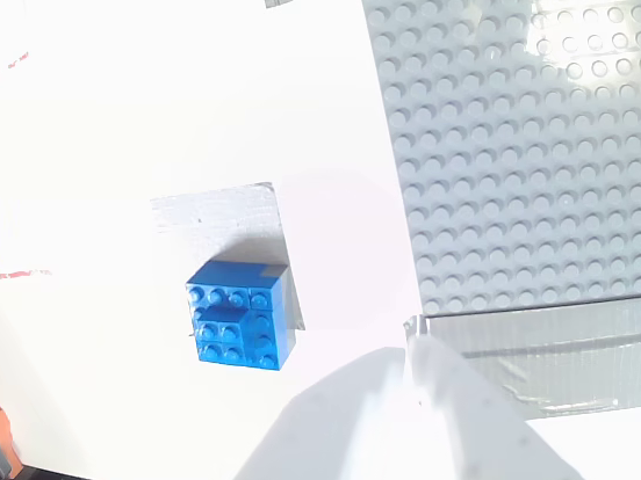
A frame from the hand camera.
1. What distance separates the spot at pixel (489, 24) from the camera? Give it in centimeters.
17 cm
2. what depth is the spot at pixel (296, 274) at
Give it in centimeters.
22 cm
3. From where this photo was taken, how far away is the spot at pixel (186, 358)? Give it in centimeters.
25 cm
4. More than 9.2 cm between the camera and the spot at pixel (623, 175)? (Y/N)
Y
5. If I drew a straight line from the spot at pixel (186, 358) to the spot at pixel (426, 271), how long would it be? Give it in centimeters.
11 cm
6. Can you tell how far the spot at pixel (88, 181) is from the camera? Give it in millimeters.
236 mm
